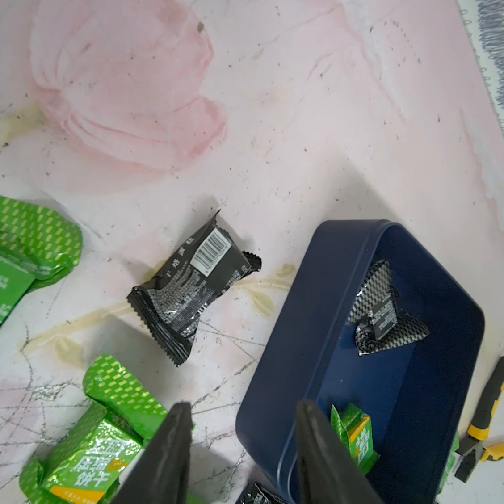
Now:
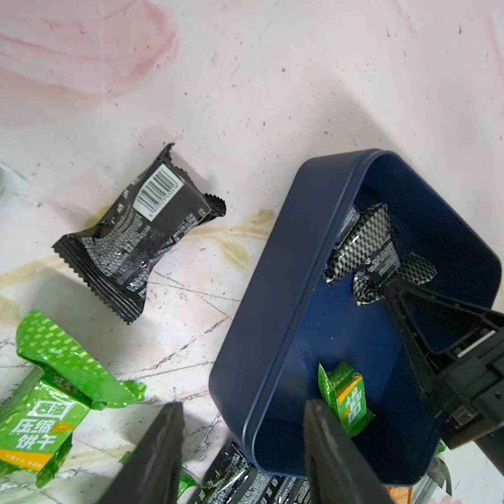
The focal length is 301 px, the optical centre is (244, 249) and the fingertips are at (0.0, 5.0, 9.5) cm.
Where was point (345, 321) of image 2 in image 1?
[353, 366]
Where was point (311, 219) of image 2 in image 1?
[331, 274]
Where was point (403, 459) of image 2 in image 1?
[407, 501]
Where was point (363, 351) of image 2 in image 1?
[367, 395]
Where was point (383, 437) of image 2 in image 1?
[388, 478]
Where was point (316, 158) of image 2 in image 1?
[330, 221]
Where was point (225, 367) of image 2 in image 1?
[252, 406]
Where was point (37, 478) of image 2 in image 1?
out of view
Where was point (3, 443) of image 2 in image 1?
[64, 480]
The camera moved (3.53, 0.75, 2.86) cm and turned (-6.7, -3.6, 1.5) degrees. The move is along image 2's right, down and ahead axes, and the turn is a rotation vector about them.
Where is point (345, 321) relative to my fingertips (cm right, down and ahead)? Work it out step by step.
Match in image 1: (353, 366)
Lens distortion: small
Without the rotation = (353, 366) rotated by (6.7, 3.6, -1.5) degrees = (373, 326)
Disparity in x = 373 − 345 = 28 px
Pixels from centre = 373 − 244 = 129 px
Depth = (focal length × move right − pixels from centre × move ahead) / disparity = (301 × 3.53 − 129 × 2.86) / 28 = (1062.53 − 368.94) / 28 = 693.59 / 28 = 24.8 cm
Right of the camera ≈ 8.3 cm
Down from the camera ≈ 5.5 cm
Offset = (right, down, depth) − fingertips = (8.3, 5.5, 24.8) − (0.0, 5.0, 9.5) = (8.3, 0.5, 15.3) cm
Between the fingers? no
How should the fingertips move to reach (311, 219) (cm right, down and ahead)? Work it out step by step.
Match in image 1: (331, 274)
Lens distortion: small
Without the rotation = (331, 274) rotated by (6.7, 3.6, -1.5) degrees = (352, 236)
Disparity in x = 352 − 311 = 41 px
Pixels from centre = 352 − 244 = 108 px
Depth = (focal length × move right − pixels from centre × move ahead) / disparity = (301 × 3.53 − 108 × 2.86) / 41 = (1062.53 − 308.88) / 41 = 753.65 / 41 = 18.4 cm
Right of the camera = (x − centre x) × depth / focal length = (311 − 244) × 18.4 / 301 = 4.1 cm
Down from the camera = (y − centre y) × depth / focal length = (219 − 249) × 18.4 / 301 = -1.8 cm
Offset = (right, down, depth) − fingertips = (4.1, -1.8, 18.4) − (0.0, 5.0, 9.5) = (4.1, -6.8, 8.9) cm
Between the fingers? no
